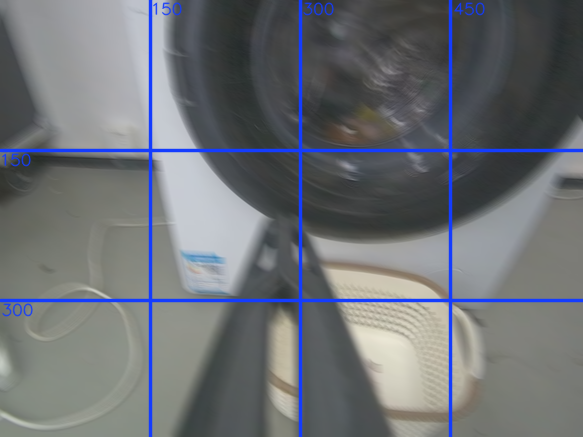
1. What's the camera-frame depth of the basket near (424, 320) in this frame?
Looks like 22.9in.
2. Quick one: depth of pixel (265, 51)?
16.1in.
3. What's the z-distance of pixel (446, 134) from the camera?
18.0in or so.
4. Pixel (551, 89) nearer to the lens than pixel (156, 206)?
yes
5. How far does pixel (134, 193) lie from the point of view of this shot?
Close to 40.1in.
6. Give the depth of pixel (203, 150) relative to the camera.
It's 17.4in away.
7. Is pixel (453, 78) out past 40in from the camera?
no
